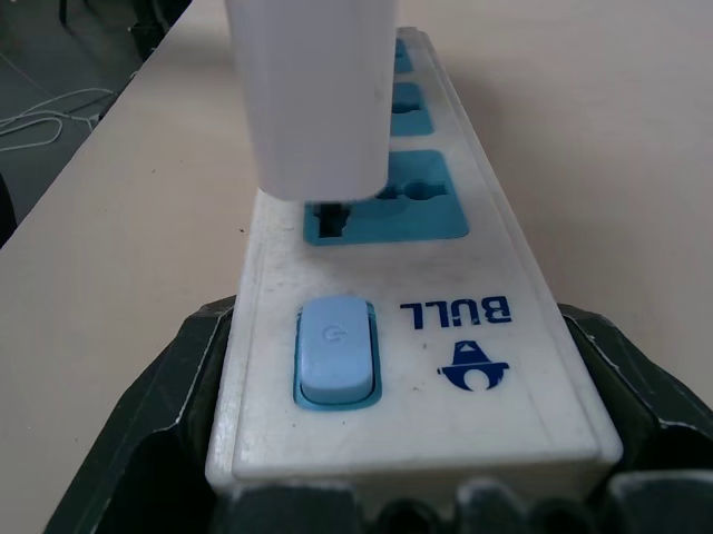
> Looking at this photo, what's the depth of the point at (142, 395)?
Approximately 2.5 inches.
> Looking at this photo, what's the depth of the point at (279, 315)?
Approximately 2.8 inches.
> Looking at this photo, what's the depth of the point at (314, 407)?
Approximately 2.4 inches.
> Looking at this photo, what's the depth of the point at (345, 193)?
Approximately 2.9 inches.
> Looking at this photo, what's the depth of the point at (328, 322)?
Approximately 2.7 inches.
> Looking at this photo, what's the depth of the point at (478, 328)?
Approximately 2.7 inches.
